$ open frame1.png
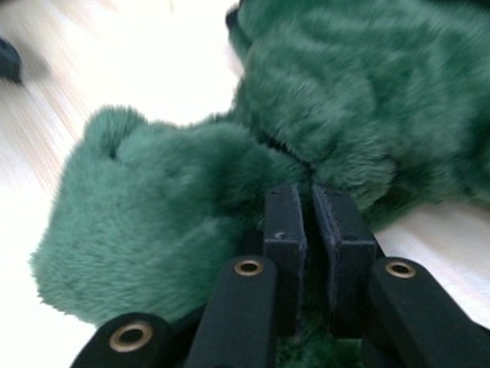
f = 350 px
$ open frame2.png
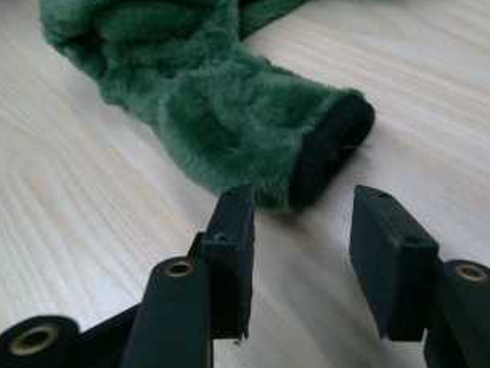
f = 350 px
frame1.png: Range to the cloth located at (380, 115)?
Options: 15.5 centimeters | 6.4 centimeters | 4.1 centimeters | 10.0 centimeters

10.0 centimeters

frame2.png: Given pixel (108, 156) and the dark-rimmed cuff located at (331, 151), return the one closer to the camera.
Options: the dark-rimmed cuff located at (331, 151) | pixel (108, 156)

the dark-rimmed cuff located at (331, 151)

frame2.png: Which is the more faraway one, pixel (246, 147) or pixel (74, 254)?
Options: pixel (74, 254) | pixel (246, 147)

pixel (74, 254)

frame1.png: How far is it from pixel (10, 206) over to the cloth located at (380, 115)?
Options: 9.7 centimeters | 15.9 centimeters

15.9 centimeters

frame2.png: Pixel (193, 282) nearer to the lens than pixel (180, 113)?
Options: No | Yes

Yes

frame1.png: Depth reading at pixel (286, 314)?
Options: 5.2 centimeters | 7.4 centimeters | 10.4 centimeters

7.4 centimeters

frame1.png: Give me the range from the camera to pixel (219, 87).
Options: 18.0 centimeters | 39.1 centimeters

18.0 centimeters

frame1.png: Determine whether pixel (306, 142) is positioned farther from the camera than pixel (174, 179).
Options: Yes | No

Yes

